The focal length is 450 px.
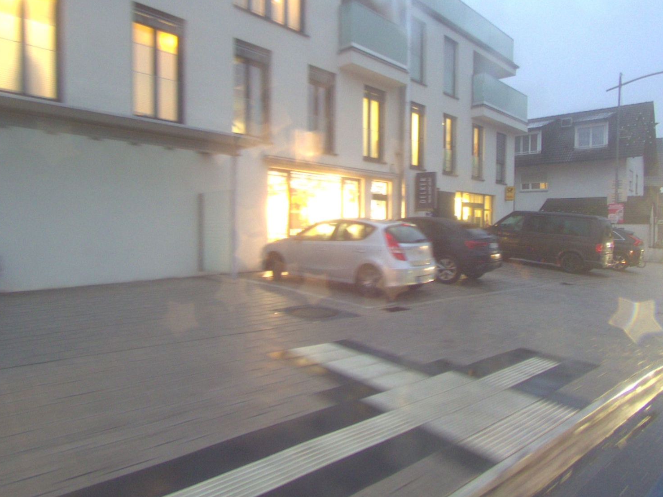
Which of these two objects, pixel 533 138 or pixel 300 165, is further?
pixel 533 138

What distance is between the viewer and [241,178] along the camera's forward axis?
11444 millimetres

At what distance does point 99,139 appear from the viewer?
8993 millimetres

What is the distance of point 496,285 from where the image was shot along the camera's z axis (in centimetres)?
1055

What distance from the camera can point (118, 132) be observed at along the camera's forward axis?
7.85 meters

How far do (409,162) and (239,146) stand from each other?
8.52 meters

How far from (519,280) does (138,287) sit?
931 cm

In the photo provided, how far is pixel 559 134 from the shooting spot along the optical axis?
33.1 meters

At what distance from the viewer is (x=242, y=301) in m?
7.48

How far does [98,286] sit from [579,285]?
1146 cm

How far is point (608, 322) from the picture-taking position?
7.33m

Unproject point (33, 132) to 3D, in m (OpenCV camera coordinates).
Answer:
(-5.53, -2.08, 8.23)

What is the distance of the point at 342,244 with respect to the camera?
29.1ft

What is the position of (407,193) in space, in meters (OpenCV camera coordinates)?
(2.68, -1.89, 15.70)

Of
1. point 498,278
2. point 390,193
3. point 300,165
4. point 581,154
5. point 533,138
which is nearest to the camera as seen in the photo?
point 498,278

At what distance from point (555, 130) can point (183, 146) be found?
3287 centimetres

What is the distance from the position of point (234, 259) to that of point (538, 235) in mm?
10710

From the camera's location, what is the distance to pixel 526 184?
1303 inches

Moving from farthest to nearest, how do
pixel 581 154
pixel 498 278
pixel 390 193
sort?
pixel 581 154
pixel 390 193
pixel 498 278

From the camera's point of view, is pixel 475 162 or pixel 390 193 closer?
pixel 390 193

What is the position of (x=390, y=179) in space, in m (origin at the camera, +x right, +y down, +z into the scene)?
(2.12, -2.39, 15.83)

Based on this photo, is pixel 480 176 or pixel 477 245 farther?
pixel 480 176

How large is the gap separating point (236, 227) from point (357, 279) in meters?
2.90
